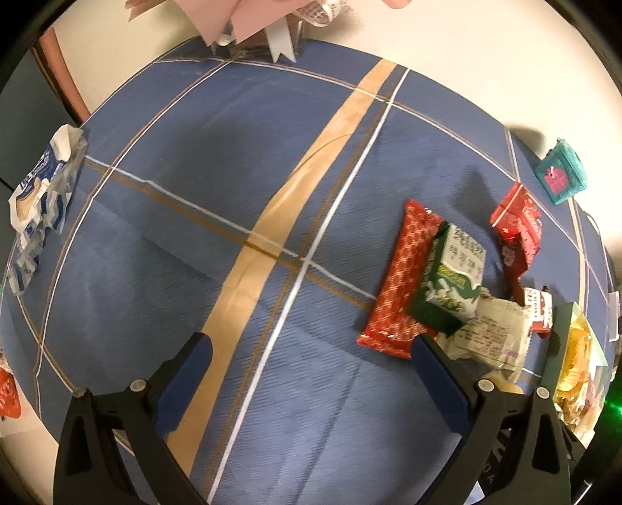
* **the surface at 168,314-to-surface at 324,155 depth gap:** 0.045 metres
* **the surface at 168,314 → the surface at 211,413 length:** 0.075 metres
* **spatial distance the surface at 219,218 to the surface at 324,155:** 0.103 metres
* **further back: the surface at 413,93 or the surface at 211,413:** the surface at 413,93
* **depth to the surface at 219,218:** 0.168 metres
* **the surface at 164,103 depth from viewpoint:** 0.207 metres
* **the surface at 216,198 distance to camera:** 0.173 metres
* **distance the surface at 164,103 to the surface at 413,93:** 0.325 metres
